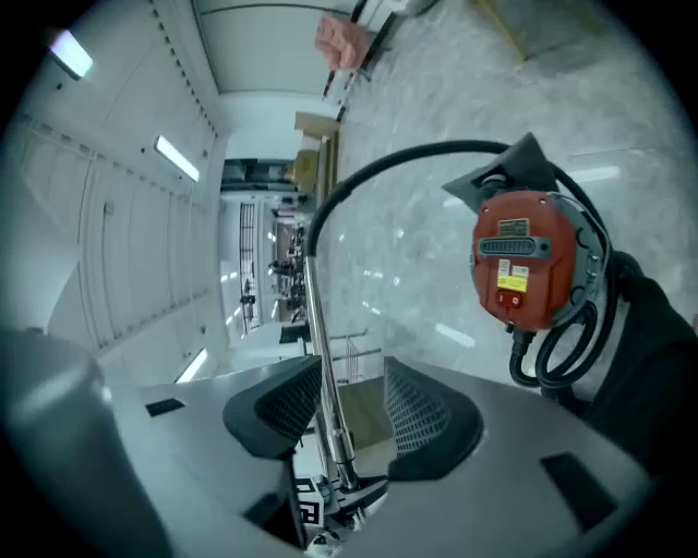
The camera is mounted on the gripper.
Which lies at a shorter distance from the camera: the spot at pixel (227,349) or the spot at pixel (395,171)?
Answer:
spot at pixel (395,171)
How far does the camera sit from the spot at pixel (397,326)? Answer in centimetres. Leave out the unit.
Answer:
132
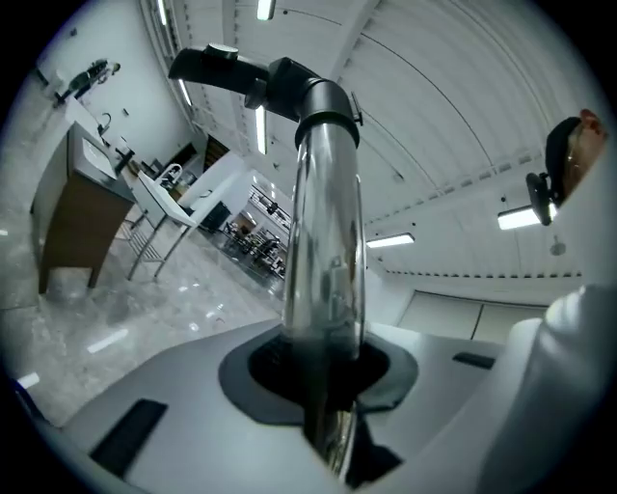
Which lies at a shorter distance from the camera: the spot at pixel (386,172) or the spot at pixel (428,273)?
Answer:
spot at pixel (386,172)
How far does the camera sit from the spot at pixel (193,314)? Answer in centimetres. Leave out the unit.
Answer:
124
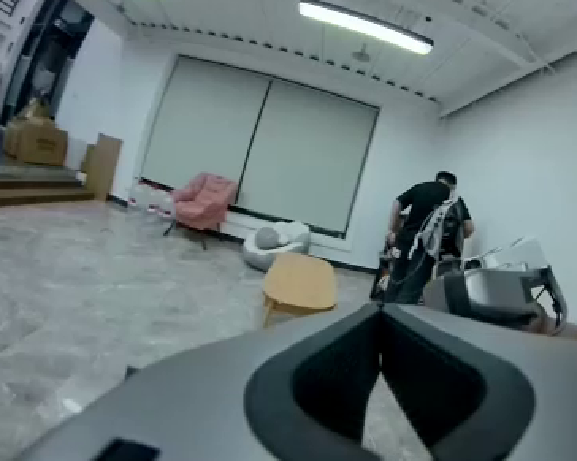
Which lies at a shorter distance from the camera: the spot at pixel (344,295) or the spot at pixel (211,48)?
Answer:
spot at pixel (344,295)
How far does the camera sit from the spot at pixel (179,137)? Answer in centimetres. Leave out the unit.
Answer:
359
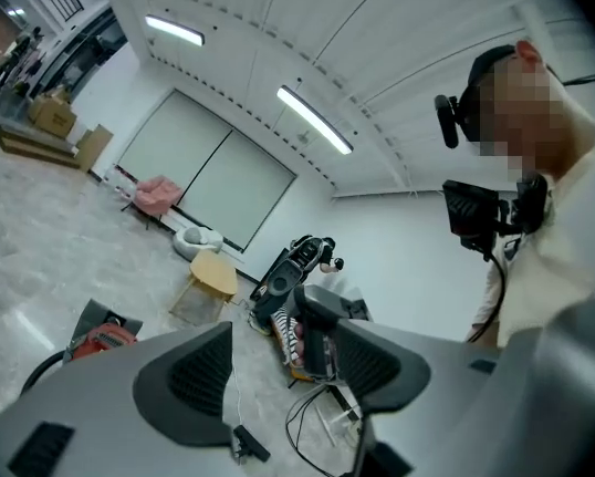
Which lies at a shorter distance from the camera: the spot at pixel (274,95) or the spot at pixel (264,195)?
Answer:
spot at pixel (274,95)
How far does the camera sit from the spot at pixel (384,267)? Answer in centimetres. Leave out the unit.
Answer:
191
